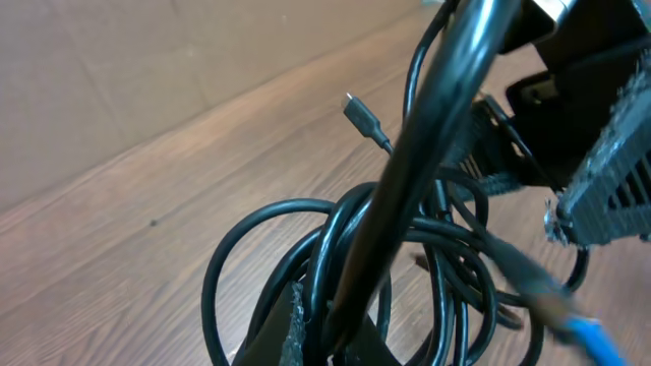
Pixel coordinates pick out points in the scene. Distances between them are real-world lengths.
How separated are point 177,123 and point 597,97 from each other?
0.581 m

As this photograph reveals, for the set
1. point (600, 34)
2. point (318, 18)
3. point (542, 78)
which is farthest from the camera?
point (318, 18)

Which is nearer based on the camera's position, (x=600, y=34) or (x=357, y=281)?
(x=357, y=281)

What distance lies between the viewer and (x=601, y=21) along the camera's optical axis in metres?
0.141

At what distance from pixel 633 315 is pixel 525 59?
0.576m

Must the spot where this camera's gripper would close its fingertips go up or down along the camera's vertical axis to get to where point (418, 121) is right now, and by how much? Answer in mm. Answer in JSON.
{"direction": "up", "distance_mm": 44}

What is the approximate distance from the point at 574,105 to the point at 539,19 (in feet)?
0.154

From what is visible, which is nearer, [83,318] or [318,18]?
[83,318]

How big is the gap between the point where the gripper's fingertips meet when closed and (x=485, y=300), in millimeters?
66

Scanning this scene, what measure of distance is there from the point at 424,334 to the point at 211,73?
52.0 cm

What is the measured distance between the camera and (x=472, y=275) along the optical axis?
123 mm

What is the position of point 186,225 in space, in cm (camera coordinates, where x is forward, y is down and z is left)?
(44.6, 5.6, 18.9)

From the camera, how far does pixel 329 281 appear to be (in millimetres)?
90

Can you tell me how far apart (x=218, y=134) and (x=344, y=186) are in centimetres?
24.0

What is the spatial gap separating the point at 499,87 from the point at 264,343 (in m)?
0.740

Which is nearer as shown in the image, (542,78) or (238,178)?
(542,78)

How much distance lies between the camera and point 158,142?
0.551m

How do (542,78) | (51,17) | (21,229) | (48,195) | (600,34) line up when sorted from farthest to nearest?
(48,195)
(21,229)
(51,17)
(542,78)
(600,34)

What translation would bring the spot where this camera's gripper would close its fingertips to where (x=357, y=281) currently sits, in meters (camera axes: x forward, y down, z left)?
(-0.028, -0.014, -0.007)

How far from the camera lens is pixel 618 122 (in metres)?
0.107

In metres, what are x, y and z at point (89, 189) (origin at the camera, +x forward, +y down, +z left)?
(0.485, 0.009, 0.351)

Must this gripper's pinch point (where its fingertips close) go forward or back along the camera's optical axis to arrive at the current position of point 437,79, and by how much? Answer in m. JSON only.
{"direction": "back", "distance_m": 0.044}

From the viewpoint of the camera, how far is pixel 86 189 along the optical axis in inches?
19.08

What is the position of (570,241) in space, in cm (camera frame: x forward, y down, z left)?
(10.8, 1.9, -8.0)

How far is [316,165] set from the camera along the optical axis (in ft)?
1.709

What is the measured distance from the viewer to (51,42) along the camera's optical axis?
403 millimetres

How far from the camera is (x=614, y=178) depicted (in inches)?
4.15
